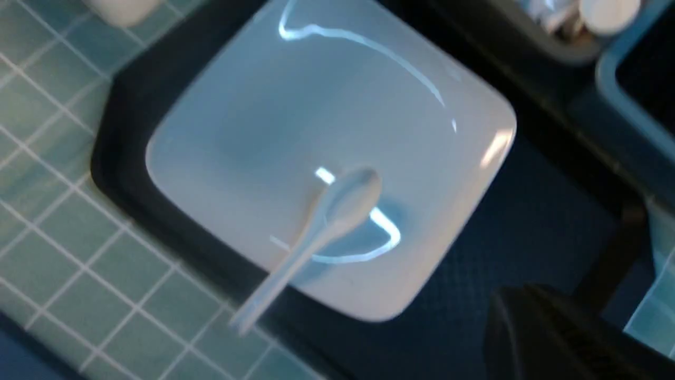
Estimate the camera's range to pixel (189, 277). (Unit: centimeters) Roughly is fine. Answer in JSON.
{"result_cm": 37}
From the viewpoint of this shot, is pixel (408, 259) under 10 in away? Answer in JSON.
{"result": false}
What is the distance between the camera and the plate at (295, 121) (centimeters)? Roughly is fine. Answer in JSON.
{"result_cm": 39}
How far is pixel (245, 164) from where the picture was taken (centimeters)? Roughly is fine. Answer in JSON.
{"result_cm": 38}
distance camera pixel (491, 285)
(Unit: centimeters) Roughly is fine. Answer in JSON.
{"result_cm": 41}
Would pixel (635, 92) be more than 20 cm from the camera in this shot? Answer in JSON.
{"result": true}
